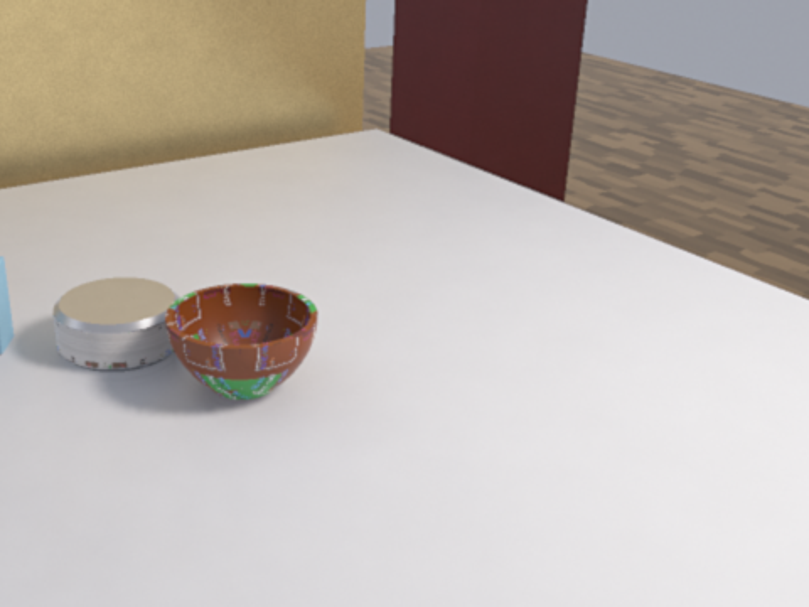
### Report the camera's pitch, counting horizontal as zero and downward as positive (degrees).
25

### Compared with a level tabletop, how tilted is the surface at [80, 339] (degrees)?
90

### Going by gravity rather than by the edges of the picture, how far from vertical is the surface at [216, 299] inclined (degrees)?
8

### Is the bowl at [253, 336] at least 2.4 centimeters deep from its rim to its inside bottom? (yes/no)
Yes

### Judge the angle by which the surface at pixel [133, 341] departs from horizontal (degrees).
90

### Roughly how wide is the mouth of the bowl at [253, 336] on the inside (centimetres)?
8.7

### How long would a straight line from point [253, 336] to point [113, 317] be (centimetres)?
9.2

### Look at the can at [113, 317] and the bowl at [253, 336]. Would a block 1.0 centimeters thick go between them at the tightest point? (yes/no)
Yes

